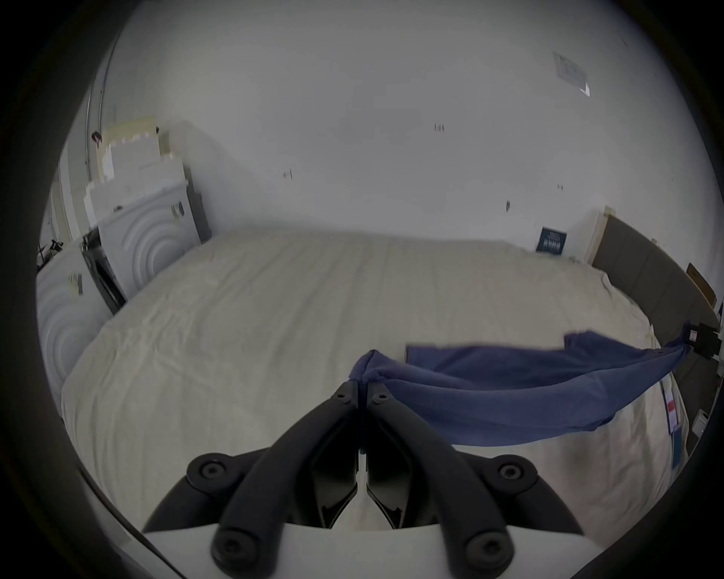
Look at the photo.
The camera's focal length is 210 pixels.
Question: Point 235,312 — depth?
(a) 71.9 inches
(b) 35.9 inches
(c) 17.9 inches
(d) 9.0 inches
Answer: c

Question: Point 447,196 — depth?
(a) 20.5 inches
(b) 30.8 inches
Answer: b

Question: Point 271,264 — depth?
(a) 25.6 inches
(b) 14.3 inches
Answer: a

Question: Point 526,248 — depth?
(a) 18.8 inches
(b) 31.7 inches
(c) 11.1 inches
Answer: b

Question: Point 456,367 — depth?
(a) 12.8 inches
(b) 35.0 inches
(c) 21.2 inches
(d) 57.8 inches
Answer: a

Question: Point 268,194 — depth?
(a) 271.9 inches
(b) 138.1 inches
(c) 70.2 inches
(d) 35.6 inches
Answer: d

